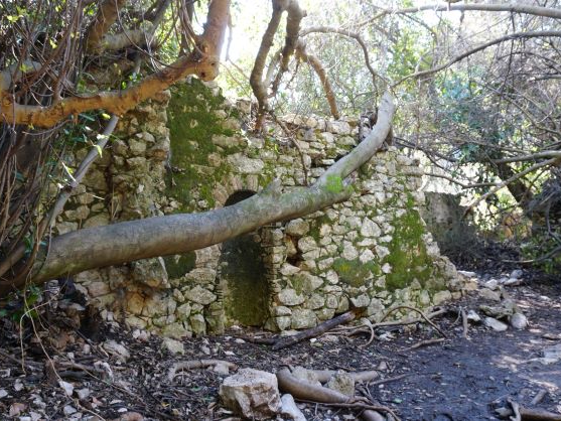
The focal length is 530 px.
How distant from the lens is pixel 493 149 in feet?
28.8

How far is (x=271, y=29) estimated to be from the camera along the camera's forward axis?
170 inches

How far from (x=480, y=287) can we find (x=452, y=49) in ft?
10.6

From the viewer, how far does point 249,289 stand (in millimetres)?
5425

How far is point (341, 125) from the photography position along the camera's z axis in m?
6.24

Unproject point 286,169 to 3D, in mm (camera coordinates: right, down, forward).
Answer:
(65, -435, 5609)

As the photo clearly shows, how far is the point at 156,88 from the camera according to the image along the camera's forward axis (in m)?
2.43

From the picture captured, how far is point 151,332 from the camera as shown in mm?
4411

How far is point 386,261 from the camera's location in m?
6.17

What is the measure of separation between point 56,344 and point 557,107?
6996 mm

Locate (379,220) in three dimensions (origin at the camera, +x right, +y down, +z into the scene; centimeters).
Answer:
(117, 11, 624)

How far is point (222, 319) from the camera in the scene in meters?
4.95

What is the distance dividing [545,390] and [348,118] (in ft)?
11.8

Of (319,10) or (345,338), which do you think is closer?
(345,338)

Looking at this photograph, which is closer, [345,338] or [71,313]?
[71,313]

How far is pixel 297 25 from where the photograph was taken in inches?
180

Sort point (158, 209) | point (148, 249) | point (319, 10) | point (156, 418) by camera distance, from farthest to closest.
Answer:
point (319, 10), point (158, 209), point (148, 249), point (156, 418)

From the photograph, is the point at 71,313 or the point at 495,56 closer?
the point at 71,313

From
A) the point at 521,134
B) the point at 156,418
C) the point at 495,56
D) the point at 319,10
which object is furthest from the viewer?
the point at 521,134

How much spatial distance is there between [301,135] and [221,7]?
3.46 metres

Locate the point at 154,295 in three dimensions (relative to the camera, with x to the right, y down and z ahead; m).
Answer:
(-1.08, 0.73, 4.51)

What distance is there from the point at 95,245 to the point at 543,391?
360 centimetres

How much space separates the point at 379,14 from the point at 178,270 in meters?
3.75
